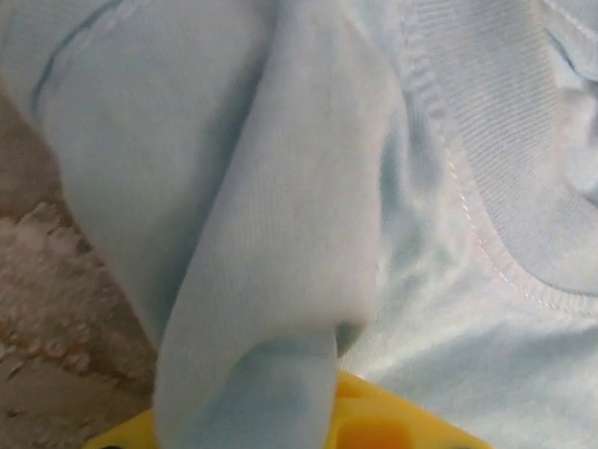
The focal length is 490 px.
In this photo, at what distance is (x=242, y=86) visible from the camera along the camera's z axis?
0.248 ft

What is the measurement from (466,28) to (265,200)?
0.190 feet

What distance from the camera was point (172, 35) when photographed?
7.4 centimetres

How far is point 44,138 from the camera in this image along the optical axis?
0.239 ft

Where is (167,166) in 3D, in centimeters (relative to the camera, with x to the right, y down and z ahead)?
(-2.0, -0.9, 7.2)

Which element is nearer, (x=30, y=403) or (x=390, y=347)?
(x=30, y=403)

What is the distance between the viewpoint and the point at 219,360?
0.07 meters

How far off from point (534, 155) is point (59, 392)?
0.10m

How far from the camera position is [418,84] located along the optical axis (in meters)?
0.09

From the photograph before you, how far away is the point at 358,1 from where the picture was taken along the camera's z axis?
0.09m

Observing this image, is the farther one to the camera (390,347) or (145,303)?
(390,347)

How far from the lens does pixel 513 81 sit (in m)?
0.10

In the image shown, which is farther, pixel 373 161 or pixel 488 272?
pixel 488 272

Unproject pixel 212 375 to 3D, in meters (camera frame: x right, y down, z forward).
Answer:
(-0.012, 0.020, 0.065)

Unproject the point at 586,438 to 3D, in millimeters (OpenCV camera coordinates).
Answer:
(68, 51, 120)

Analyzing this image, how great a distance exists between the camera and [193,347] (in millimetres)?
65

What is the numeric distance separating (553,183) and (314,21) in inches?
2.56

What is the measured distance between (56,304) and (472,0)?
95 mm

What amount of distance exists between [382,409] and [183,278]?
0.04 metres

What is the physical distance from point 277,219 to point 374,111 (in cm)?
2.9

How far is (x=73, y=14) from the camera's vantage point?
0.07 metres
